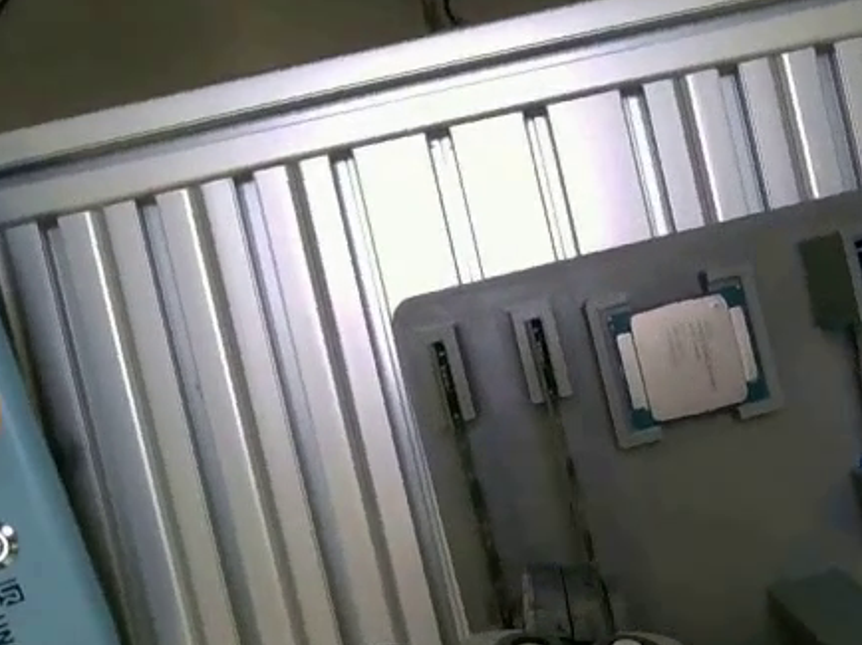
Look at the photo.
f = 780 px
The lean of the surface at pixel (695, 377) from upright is 89 deg.
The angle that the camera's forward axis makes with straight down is 4 deg.
